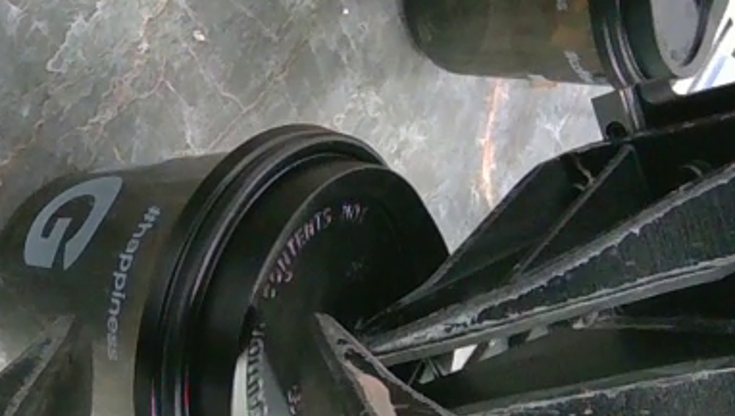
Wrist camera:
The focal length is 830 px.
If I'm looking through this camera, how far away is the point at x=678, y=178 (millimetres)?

191 millimetres

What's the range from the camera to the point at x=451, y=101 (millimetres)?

406 millimetres

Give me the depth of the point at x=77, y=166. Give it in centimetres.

23.7 centimetres

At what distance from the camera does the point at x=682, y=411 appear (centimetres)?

16.5 centimetres

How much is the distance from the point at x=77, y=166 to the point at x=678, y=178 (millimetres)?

157 millimetres

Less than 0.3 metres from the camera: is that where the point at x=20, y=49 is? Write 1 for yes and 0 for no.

1

